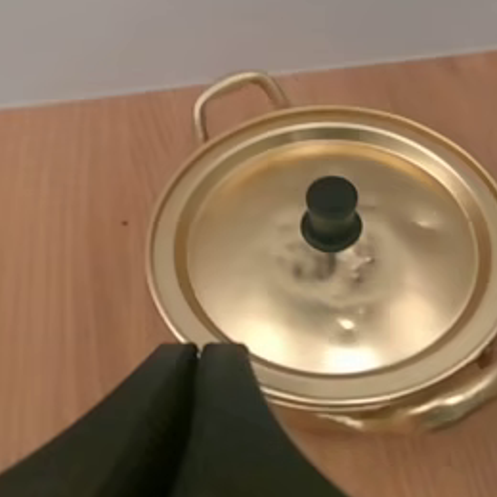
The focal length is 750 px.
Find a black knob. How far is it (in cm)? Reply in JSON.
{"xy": [333, 220], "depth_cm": 32.2}
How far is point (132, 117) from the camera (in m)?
0.510
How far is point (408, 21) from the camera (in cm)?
51.2
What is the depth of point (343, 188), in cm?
32.7
